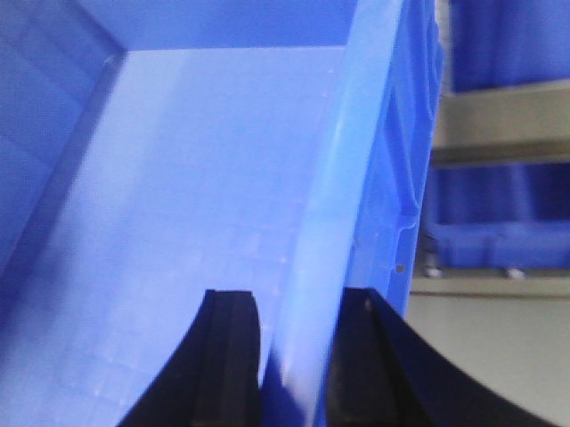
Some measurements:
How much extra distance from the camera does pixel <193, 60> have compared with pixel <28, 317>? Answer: 2.1 inches
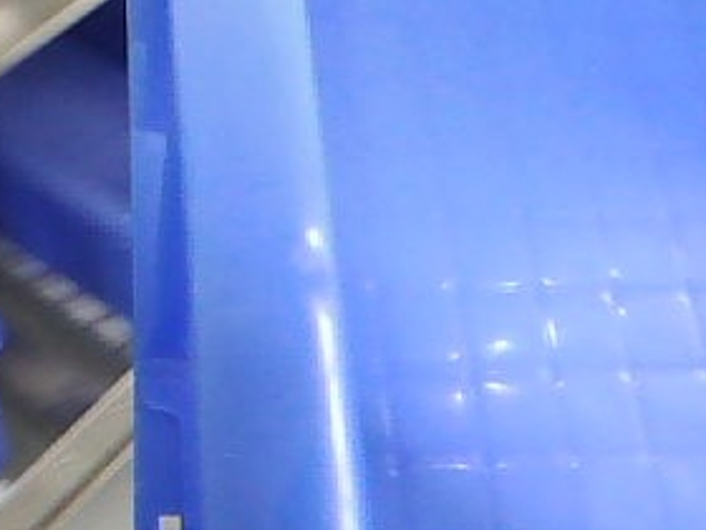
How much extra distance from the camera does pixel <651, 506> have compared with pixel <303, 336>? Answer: 6.8 inches
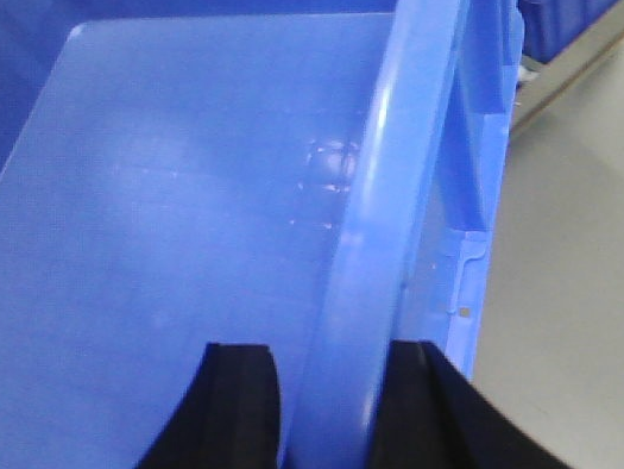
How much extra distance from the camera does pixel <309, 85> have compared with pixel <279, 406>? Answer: 9.3 inches
